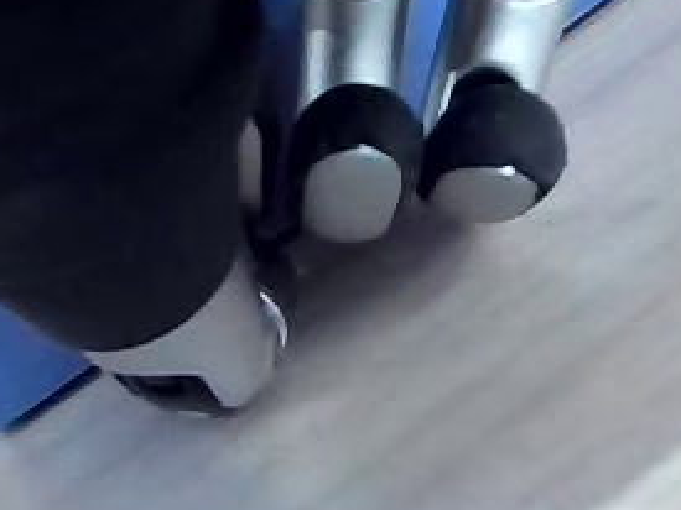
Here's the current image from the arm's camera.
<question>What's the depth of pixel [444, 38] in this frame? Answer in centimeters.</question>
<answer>That's 14.1cm.</answer>
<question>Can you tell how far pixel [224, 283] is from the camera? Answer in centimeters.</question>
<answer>Around 8.9cm.</answer>
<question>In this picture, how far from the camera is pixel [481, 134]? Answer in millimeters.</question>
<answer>Depth: 119mm.</answer>
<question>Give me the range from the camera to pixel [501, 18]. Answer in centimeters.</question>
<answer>About 12.9cm from the camera.</answer>
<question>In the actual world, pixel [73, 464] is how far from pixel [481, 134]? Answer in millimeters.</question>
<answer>approx 87mm</answer>
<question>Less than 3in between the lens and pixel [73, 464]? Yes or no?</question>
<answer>no</answer>
